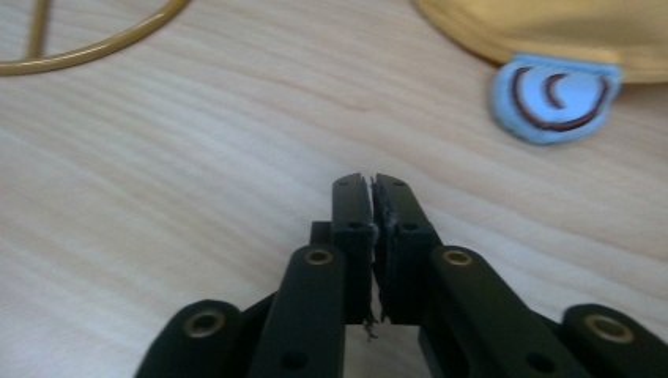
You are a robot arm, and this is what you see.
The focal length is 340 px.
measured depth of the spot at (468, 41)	16.3 centimetres
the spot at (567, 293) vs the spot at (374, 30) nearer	the spot at (567, 293)
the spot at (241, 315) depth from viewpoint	6.1 centimetres
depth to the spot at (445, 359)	6.7 centimetres
